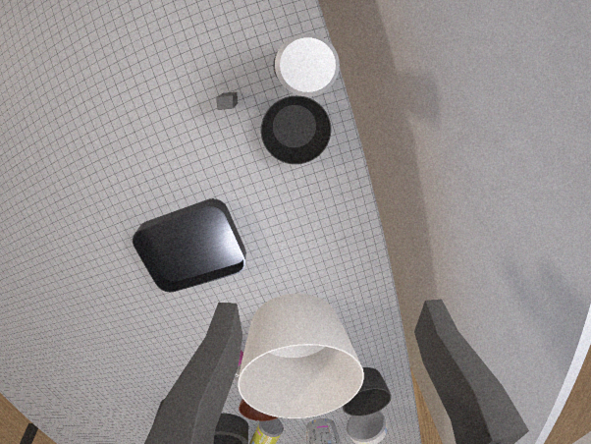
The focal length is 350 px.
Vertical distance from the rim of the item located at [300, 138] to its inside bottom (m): 0.027
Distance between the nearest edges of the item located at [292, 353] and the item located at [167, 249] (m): 0.075
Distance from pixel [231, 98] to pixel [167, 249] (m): 0.241
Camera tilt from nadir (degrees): 26
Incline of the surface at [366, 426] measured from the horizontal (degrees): 90
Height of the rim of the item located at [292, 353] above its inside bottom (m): 0.117
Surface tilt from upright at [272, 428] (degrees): 1
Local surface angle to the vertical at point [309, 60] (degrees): 90
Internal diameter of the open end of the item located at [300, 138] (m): 0.078
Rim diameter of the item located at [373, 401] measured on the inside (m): 0.088
